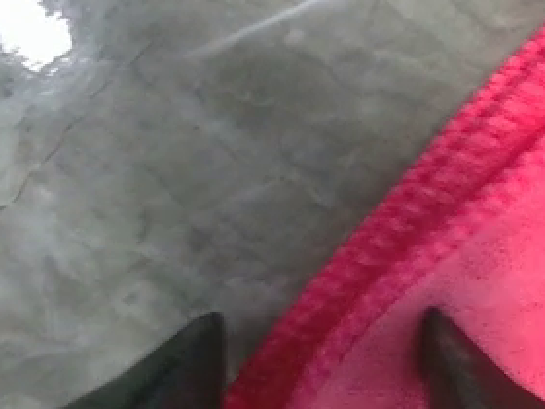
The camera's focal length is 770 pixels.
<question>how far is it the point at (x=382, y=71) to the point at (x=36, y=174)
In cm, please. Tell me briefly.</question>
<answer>6.4 centimeters or so.</answer>
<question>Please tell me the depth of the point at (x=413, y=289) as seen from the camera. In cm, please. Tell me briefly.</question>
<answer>About 13.7 centimeters.</answer>
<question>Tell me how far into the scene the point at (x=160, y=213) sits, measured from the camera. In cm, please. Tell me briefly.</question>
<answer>14.4 centimeters.</answer>
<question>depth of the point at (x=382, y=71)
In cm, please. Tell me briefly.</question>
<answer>Estimated at 13.6 centimeters.</answer>
